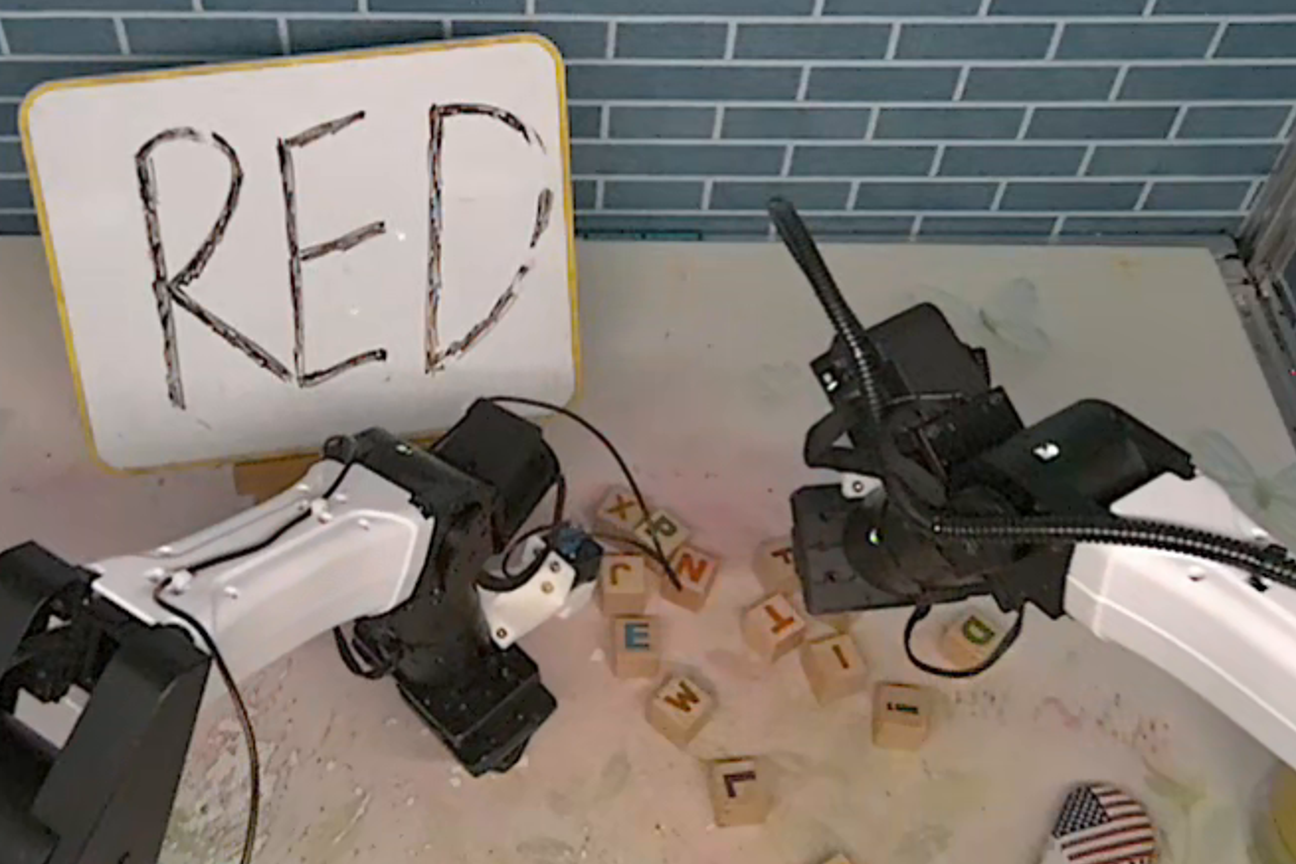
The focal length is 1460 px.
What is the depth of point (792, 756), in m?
0.95
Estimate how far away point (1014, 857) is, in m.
0.90
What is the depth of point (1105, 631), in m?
0.57
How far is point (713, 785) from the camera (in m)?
0.92
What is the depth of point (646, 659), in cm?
97.0
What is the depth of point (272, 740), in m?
0.95
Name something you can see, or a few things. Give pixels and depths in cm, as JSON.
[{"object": "wooden block brown W", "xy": [677, 702], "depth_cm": 93.7}, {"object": "wooden block green I", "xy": [901, 706], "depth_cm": 93.8}, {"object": "flag printed metal tin", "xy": [1103, 847], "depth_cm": 87.6}, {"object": "wooden block brown I", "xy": [833, 663], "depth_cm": 96.0}, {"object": "wooden block purple L", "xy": [740, 789], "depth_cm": 89.7}]
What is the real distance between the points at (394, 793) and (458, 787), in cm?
4.0
